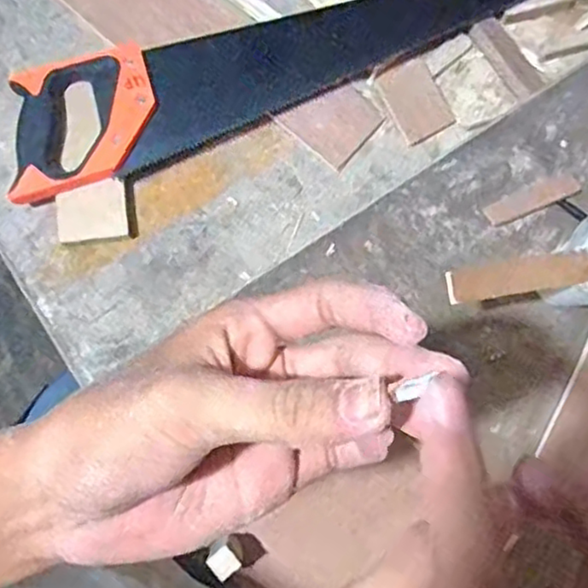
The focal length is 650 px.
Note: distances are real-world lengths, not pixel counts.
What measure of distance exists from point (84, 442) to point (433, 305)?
1.254ft

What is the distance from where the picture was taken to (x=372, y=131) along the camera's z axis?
61.8 centimetres

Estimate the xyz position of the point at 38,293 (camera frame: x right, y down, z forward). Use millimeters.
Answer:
(-233, -1, 589)

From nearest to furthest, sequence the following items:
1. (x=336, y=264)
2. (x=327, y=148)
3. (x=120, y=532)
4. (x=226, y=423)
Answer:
(x=226, y=423) < (x=120, y=532) < (x=336, y=264) < (x=327, y=148)

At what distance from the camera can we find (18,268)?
1.932 feet

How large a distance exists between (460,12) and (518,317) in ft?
0.982

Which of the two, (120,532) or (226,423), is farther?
(120,532)

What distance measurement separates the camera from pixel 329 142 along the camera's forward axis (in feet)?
2.011

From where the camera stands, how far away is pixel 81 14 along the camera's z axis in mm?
628

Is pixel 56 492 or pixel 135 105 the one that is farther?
pixel 135 105

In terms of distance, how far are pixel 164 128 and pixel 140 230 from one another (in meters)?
0.096

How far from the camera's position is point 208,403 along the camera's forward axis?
0.650 ft

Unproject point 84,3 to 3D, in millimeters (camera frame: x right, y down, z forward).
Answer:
(-205, -284, 626)

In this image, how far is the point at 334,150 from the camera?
0.614 meters

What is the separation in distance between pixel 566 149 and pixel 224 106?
0.305 metres

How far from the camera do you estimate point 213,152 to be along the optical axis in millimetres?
605

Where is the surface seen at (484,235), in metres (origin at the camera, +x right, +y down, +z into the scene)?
(0.161, -0.049, 0.556)

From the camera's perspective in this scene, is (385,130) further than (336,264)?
Yes

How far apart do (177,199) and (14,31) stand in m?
0.231

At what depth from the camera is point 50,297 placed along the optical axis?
1.931 feet

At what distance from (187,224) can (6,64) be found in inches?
9.16

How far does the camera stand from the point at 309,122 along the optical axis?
0.609 meters

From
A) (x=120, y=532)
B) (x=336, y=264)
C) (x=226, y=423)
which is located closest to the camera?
(x=226, y=423)
